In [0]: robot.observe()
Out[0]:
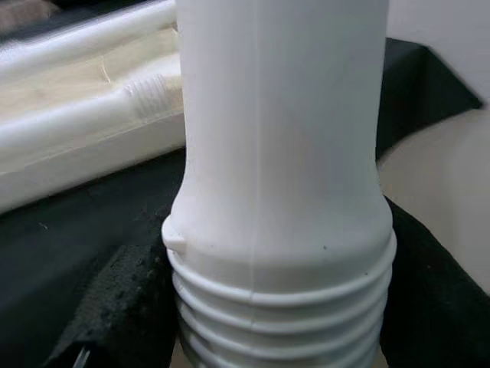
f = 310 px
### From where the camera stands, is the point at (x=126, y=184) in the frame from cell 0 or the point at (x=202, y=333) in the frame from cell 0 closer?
point at (x=202, y=333) in the frame from cell 0

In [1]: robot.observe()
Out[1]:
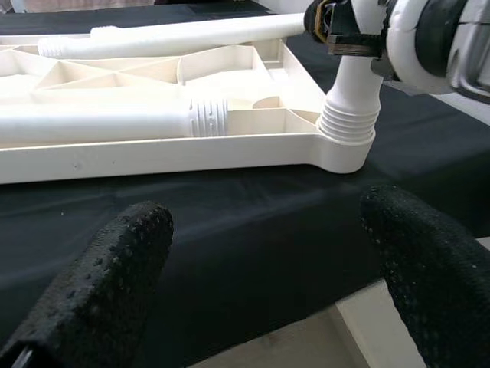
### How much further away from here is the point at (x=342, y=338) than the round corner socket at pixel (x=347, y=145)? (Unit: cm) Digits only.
57.6

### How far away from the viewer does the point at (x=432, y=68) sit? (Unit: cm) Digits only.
15.2

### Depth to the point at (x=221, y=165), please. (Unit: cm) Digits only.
26.1

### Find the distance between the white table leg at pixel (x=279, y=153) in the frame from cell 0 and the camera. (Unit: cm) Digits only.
5.6

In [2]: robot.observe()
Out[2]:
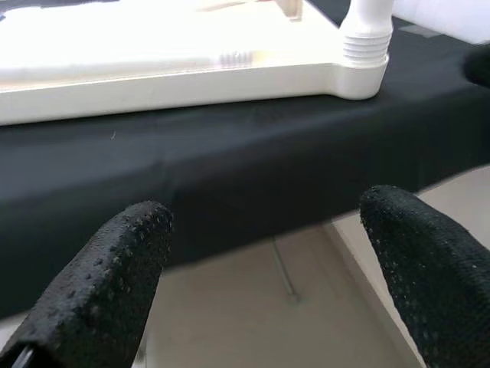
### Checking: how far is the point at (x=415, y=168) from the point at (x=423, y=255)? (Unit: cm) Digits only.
26.5

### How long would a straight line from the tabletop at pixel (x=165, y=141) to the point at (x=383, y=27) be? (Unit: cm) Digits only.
20.6

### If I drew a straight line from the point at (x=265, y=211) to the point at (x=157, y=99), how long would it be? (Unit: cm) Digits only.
14.5

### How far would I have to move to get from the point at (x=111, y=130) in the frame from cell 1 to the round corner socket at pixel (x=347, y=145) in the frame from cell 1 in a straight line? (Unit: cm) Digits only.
18.8

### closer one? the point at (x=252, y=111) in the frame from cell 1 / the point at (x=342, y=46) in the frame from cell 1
point at (x=342, y=46) in the frame from cell 1

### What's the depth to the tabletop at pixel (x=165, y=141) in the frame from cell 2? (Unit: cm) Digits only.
26.1

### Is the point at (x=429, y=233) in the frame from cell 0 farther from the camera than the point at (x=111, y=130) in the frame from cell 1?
No

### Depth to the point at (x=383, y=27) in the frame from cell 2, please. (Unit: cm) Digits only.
25.9

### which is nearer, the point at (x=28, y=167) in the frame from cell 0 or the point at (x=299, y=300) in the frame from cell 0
point at (x=299, y=300) in the frame from cell 0

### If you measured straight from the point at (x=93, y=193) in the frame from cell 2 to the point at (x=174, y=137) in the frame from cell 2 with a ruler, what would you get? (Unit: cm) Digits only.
7.9

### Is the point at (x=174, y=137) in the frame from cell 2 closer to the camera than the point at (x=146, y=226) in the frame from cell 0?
No

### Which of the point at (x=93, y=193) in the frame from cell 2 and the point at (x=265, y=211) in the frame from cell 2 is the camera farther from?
point at (x=265, y=211) in the frame from cell 2

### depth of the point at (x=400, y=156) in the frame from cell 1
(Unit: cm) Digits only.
29.9

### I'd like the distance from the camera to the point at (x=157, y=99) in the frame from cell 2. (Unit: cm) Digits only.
29.1

